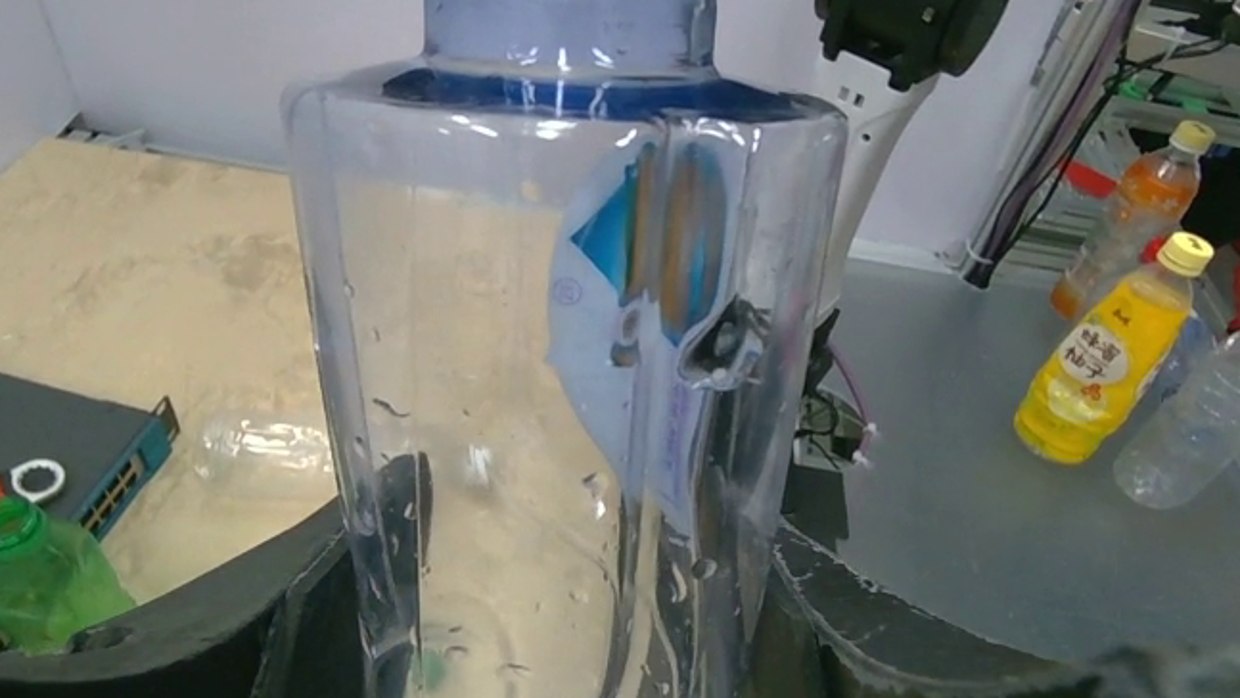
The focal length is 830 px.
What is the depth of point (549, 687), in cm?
8.3
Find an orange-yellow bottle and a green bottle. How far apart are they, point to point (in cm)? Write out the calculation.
Orange-yellow bottle: pixel (1091, 382), depth: about 67.0 cm
Green bottle: pixel (46, 580), depth: about 44.0 cm
Difference in the image plane: about 70.4 cm
Depth difference = 67.0 - 44.0 = 23.0 cm
Distance = sqrt(difference in the image plane^2 + depth difference^2) = sqrt(70.4^2 + 23.0^2) = 74.1 cm
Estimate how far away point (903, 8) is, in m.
0.453
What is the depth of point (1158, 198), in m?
0.743
